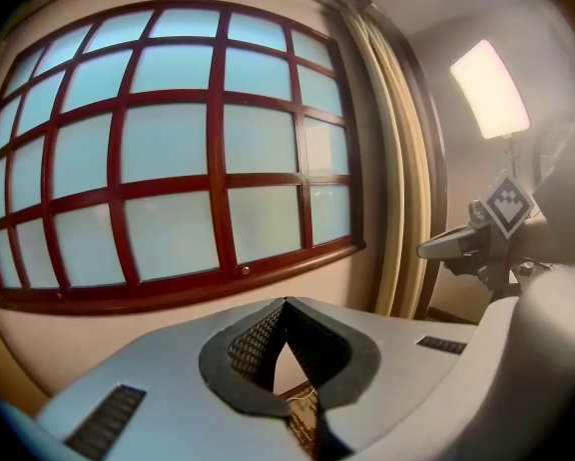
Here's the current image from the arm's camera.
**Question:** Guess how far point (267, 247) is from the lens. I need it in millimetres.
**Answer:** about 491 mm

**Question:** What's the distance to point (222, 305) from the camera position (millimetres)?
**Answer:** about 435 mm

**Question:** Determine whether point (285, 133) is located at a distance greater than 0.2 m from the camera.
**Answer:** yes

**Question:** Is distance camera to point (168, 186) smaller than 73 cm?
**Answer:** yes

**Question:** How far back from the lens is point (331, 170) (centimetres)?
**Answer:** about 57.0 cm

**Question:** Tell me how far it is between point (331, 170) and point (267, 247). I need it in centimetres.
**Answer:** about 39.7 cm

